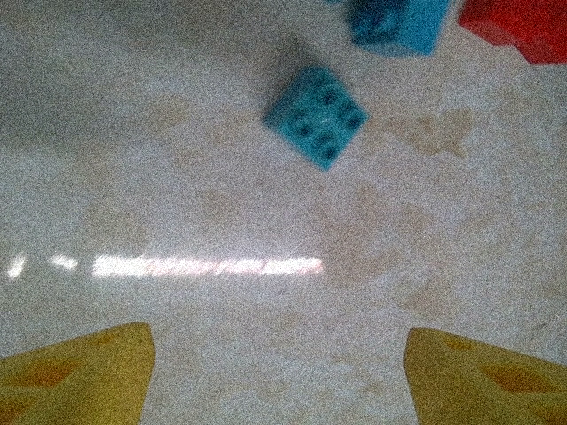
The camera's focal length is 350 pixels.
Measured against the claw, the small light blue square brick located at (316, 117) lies right.
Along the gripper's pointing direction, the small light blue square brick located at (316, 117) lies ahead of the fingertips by 8 centimeters.
